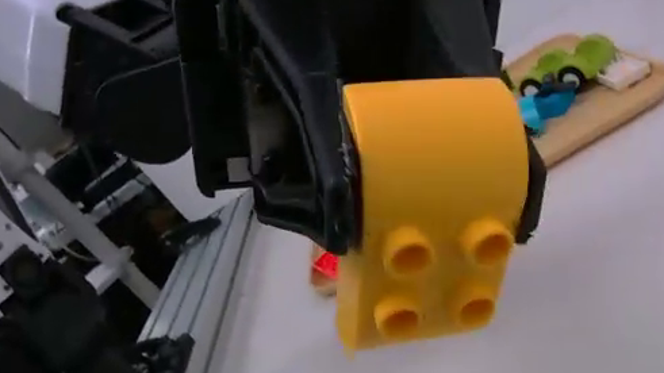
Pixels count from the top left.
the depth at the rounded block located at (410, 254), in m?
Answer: Estimated at 0.098 metres.
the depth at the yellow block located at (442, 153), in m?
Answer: Estimated at 0.092 metres.
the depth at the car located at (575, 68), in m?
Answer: Estimated at 0.510 metres.
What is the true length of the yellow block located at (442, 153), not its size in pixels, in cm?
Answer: 5.1 centimetres, roughly.
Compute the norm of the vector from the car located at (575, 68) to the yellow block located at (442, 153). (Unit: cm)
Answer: The distance is about 48.8 centimetres.
